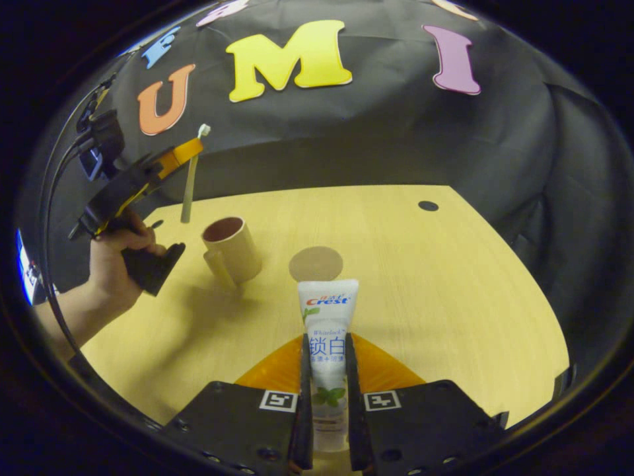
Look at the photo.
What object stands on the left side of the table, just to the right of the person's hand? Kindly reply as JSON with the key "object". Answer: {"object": "mug"}
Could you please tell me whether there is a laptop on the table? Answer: No, there is no laptop on the table.
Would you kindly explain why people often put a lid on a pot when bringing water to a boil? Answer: A lid traps heat and steam, so the water boils faster and less energy is wasted.
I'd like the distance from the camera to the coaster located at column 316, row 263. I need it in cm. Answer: ~36.7 cm
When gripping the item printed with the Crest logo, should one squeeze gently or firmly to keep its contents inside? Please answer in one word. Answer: Gently
